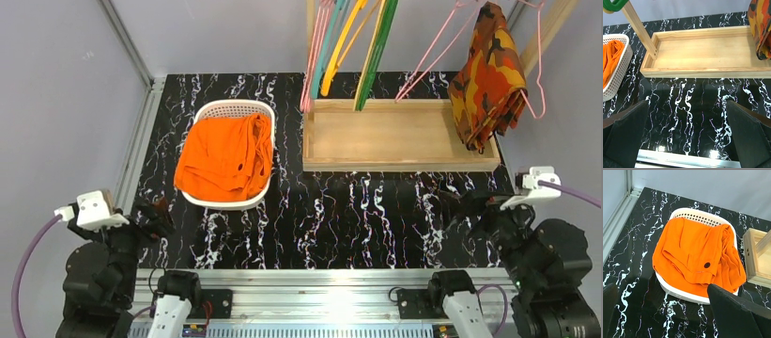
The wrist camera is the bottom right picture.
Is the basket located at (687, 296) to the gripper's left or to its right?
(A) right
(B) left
(A)
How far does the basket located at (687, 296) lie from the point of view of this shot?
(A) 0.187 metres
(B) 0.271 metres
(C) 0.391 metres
(C)
